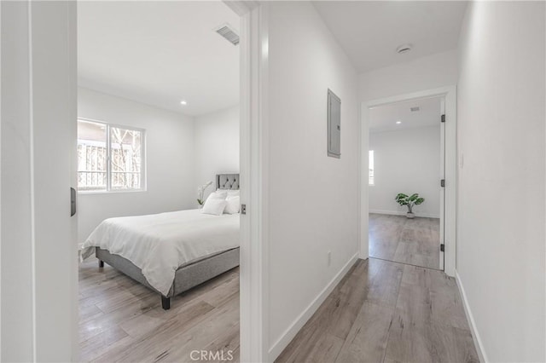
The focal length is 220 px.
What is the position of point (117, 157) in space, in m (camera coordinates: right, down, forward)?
(-2.89, -0.45, 4.11)

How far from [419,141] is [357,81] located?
177 inches

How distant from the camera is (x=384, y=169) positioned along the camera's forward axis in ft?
22.9

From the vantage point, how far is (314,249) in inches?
73.1

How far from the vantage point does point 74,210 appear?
0.56m

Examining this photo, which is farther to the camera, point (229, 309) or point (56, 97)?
point (229, 309)

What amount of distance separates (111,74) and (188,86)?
1004 millimetres

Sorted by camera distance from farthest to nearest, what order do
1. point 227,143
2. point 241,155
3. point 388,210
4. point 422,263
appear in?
point 388,210 > point 227,143 > point 422,263 > point 241,155

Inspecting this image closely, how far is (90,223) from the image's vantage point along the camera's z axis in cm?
356

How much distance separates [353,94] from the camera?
2.85 metres

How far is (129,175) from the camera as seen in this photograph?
425 centimetres

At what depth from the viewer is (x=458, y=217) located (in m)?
2.37

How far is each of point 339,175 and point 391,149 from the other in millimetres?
5394

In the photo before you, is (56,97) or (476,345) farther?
(476,345)

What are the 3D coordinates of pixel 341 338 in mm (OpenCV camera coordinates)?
(472, 1083, 1522)

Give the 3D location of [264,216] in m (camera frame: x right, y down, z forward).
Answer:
(-0.05, 0.20, 1.25)

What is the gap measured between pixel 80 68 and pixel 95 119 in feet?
3.29

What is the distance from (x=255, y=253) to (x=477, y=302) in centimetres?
153

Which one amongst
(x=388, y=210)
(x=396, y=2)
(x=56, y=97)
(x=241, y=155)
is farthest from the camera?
(x=388, y=210)

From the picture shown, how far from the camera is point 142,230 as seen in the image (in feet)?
7.41

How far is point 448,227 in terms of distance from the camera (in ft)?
8.27

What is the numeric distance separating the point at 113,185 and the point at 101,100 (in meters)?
1.47

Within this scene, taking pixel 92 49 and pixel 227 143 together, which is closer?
pixel 92 49
